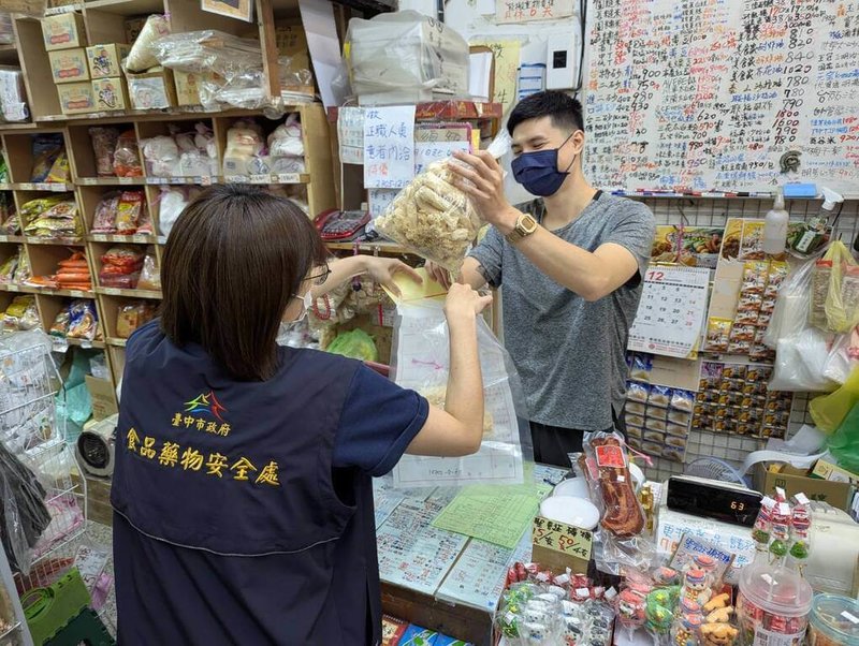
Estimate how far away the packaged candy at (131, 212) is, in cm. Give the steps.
Opposite edges: (133, 190), (125, 234)
Actual size ≈ 24.8 cm
Size in pixels = √((133 − 125)² + (234 − 190)²) = 45 px
Focal length ≈ 550 px
Depth = focal length × actual size ÷ size in pixels = 550 × 24.8 ÷ 45 = 303.1 cm
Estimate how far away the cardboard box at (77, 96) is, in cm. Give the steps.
Opposite edges: (58, 100), (93, 96)
Actual size ≈ 17.9 cm
Size in pixels = √((93 − 58)² + (100 − 96)²) = 35 px
Depth = focal length × actual size ÷ size in pixels = 550 × 17.9 ÷ 35 = 281.3 cm
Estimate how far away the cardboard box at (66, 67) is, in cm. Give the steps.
Opposite edges: (50, 68), (87, 63)
Actual size ≈ 18.6 cm
Size in pixels = √((87 − 50)² + (68 − 63)²) = 37 px
Depth = focal length × actual size ÷ size in pixels = 550 × 18.6 ÷ 37 = 276.5 cm
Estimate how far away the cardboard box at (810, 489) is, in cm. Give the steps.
Opposite edges: (752, 476), (851, 497)
Actual size ≈ 36.0 cm
Size in pixels = √((851 − 752)² + (497 − 476)²) = 101 px
Depth = focal length × actual size ÷ size in pixels = 550 × 36.0 ÷ 101 = 196.0 cm
